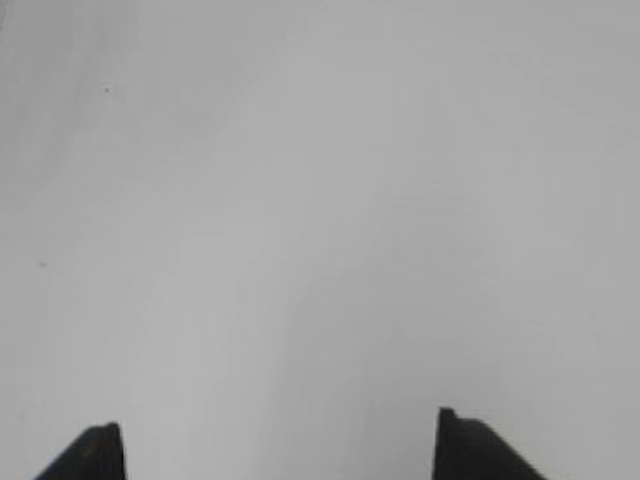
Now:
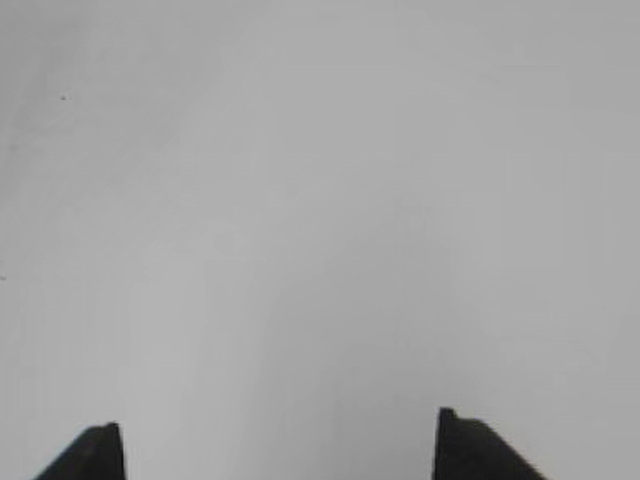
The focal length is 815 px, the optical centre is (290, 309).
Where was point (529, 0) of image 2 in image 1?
[576, 9]
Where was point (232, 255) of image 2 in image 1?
[264, 254]
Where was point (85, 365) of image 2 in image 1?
[115, 357]
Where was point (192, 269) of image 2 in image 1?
[224, 266]
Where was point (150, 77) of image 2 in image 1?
[192, 72]
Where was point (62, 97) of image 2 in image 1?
[104, 89]
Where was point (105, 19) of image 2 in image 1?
[150, 12]
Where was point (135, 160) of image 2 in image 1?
[173, 155]
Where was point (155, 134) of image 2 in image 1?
[194, 129]
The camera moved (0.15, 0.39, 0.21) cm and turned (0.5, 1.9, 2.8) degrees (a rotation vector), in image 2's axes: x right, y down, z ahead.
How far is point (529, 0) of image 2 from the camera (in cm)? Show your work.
In image 1: (576, 9)
Lens distortion: small
Without the rotation = (576, 9) rotated by (-0.5, -1.9, -2.8) degrees = (531, 7)
Disparity in y = 7 - 0 = 7 px, too small to triangulate
Depth ≈ 54.7 cm
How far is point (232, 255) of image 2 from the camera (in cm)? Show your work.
In image 1: (264, 254)
Lens distortion: small
Without the rotation = (264, 254) rotated by (-0.5, -1.9, -2.8) degrees = (234, 263)
Disparity in y = 263 - 255 = 8 px, too small to triangulate
Depth ≈ 42.1 cm
